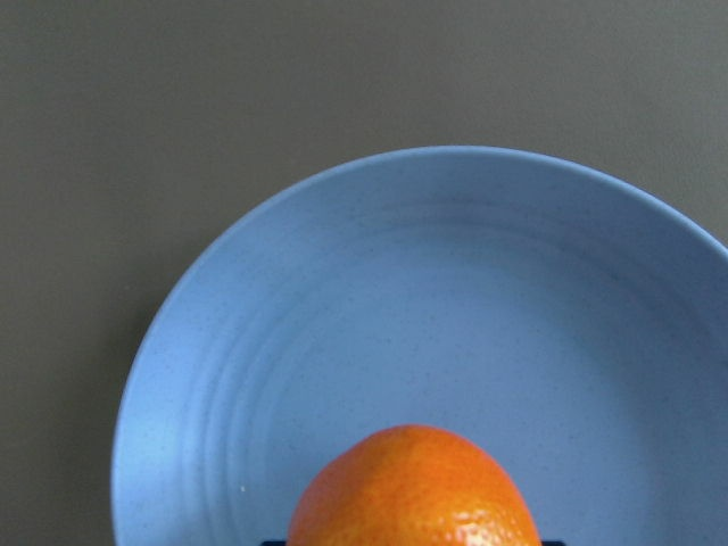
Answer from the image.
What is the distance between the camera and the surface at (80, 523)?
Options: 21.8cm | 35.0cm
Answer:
21.8cm
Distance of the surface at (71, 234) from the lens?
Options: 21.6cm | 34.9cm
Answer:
21.6cm
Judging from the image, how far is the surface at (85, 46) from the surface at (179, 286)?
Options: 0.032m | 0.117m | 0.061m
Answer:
0.117m
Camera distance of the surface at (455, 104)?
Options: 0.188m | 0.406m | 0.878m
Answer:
0.188m
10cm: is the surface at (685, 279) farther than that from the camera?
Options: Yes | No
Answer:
Yes
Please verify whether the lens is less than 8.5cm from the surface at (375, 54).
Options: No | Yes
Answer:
No
